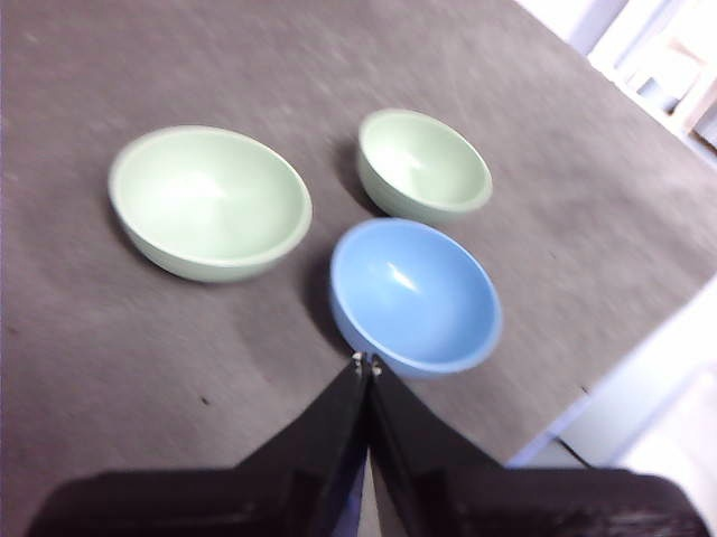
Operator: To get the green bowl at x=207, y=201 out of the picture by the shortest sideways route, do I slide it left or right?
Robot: left
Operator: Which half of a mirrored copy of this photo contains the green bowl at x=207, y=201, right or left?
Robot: right
